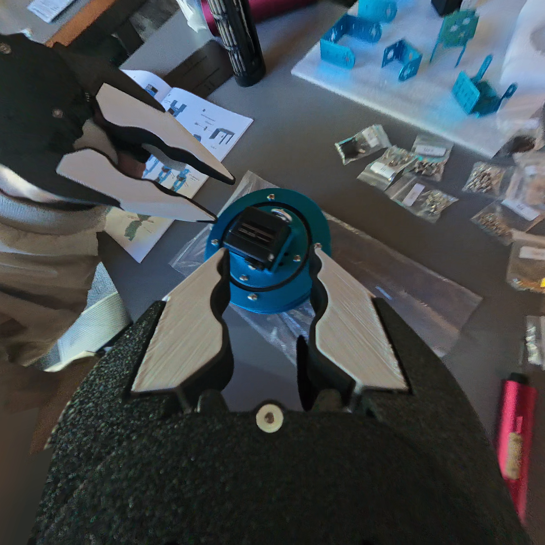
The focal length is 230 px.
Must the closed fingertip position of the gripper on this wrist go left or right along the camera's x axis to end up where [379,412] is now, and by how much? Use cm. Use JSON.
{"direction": "right", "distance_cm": 2.7}

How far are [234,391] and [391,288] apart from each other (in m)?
0.202

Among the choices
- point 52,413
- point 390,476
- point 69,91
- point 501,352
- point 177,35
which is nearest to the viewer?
point 390,476

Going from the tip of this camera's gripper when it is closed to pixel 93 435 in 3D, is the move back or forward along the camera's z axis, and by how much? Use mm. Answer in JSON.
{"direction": "back", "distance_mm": 100}

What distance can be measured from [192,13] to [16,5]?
1.003 meters

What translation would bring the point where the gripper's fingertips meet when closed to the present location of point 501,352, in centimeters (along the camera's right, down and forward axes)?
(20.3, 8.5, 4.9)

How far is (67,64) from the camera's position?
0.147 m

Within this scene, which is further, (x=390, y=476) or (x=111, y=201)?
(x=111, y=201)

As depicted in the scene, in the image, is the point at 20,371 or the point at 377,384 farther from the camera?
the point at 20,371

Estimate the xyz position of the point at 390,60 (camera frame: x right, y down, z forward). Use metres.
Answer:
(0.161, -0.292, 0.314)

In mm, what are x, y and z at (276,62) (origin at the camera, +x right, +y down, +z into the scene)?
(7, -356, 388)

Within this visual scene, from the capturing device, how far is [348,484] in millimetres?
42

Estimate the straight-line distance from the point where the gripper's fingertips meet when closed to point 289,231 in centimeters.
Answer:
5.1

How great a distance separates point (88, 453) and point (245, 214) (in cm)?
16.9

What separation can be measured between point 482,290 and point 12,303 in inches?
19.79

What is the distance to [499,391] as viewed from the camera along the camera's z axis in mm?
194

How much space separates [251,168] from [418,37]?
292 mm

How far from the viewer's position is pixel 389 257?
0.249m

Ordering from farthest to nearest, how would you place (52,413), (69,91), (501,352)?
(52,413)
(501,352)
(69,91)

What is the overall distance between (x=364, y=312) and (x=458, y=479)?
0.048 metres

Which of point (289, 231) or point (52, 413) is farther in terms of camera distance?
point (52, 413)

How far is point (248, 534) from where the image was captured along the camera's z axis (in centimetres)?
3.7

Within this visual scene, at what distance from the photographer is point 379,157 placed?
287mm

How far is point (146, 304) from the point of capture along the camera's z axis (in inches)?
12.52

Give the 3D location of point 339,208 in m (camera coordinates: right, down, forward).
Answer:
(0.083, -0.078, 0.282)

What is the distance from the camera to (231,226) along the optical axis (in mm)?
227

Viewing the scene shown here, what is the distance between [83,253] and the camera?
0.285 metres
